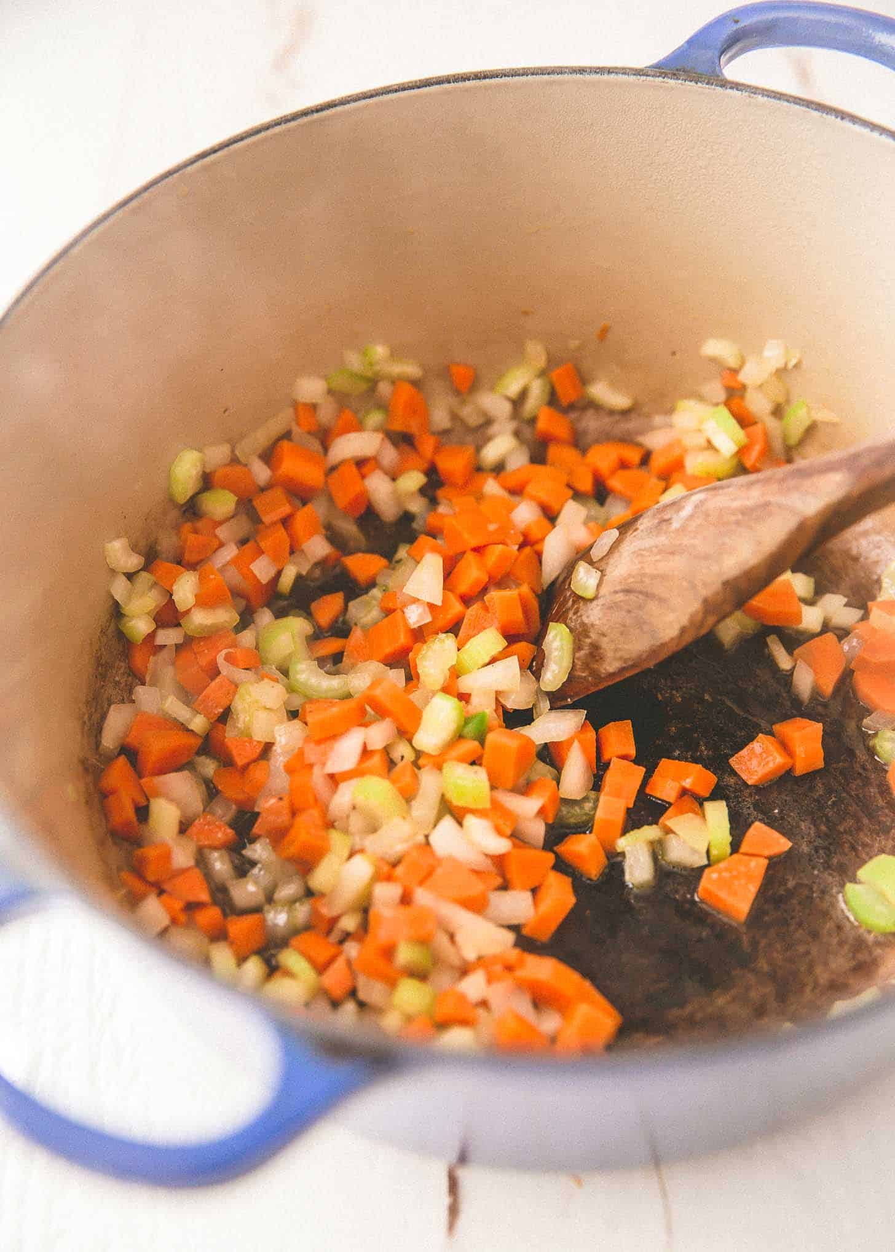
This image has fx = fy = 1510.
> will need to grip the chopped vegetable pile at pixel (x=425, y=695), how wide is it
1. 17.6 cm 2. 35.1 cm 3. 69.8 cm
1. 17.6 cm
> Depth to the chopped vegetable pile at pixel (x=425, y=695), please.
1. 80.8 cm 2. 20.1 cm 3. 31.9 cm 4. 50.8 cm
3. 31.9 cm
